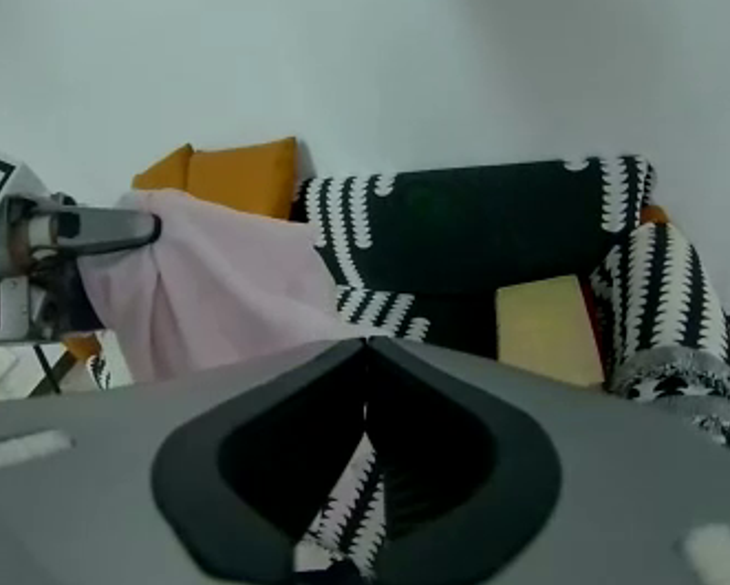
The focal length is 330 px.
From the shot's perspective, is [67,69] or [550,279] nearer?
[550,279]

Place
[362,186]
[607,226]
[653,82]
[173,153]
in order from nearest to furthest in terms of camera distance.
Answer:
[653,82], [607,226], [362,186], [173,153]

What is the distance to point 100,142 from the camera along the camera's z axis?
111.1 cm

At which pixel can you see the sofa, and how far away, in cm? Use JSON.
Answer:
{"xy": [466, 206], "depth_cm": 71.9}

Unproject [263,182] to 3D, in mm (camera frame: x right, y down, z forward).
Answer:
(-276, -285, 837)

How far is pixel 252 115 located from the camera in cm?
77.9

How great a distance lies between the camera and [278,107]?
28.68 inches

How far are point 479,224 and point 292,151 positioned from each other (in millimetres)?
518

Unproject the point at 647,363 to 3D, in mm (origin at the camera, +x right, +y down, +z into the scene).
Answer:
(441, 142, 460)

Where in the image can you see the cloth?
[212,285]

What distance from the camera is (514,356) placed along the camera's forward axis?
0.640 meters

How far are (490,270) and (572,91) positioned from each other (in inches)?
17.26

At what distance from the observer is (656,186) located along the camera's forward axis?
0.564m

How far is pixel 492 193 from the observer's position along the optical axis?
0.681 m

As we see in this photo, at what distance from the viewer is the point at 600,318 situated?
711 millimetres

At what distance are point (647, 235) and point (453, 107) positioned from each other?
505mm

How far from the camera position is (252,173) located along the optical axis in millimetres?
852

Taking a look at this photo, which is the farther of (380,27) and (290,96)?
(290,96)

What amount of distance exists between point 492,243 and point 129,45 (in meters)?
1.235
